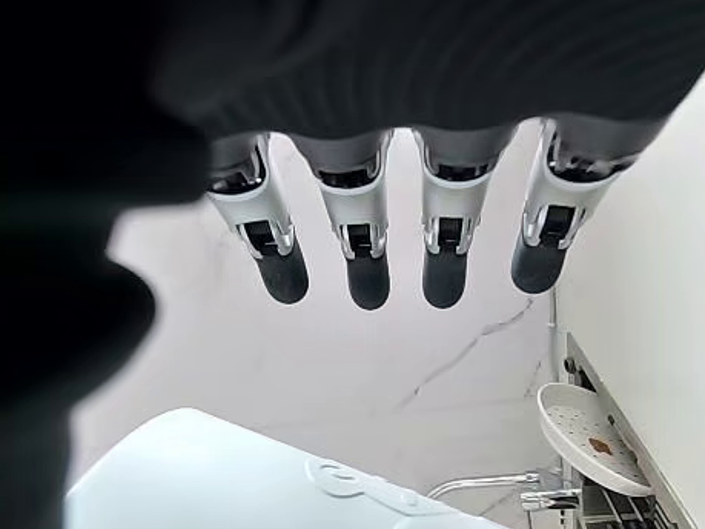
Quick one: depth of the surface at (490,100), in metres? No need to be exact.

0.07 metres.

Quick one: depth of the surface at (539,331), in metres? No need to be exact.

0.86 metres.

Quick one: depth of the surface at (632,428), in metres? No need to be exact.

0.49 metres.

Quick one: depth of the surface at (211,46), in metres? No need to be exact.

0.06 metres.

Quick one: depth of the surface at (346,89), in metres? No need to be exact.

0.06 metres.

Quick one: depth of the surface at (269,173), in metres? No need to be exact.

0.12 metres.

